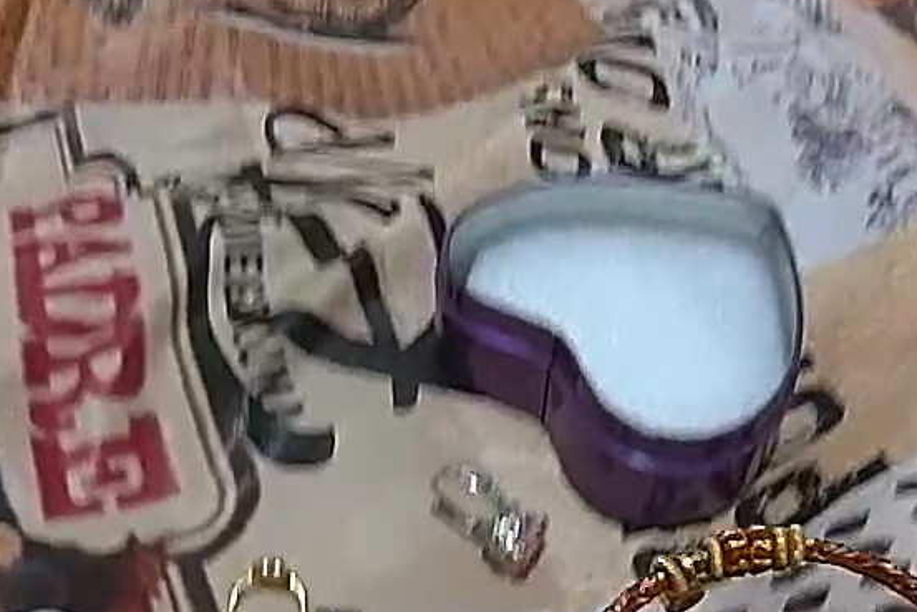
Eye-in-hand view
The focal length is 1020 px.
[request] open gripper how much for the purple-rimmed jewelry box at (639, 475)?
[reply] 3.7 inches.
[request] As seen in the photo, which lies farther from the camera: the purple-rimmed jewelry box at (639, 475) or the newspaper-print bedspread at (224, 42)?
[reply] The newspaper-print bedspread.
